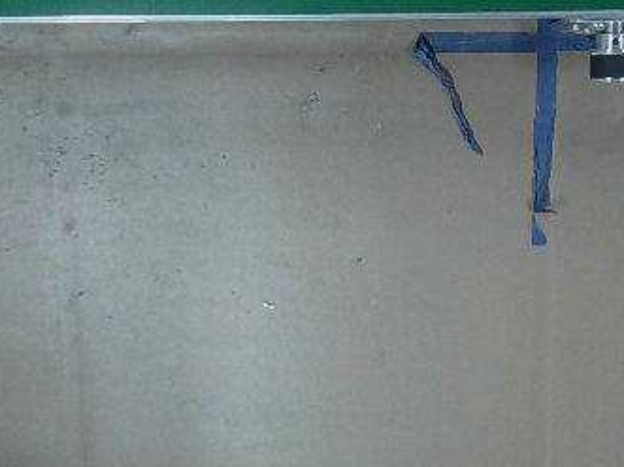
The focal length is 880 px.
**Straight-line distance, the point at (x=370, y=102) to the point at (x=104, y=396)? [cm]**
21.0 centimeters

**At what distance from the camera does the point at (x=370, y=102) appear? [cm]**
43.3 centimeters

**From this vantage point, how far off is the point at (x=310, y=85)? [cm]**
43.5 centimeters

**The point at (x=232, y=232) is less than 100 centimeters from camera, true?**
yes

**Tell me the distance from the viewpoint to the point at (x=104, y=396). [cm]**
47.9 centimeters

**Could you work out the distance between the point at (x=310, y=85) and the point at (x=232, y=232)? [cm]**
8.5 centimeters

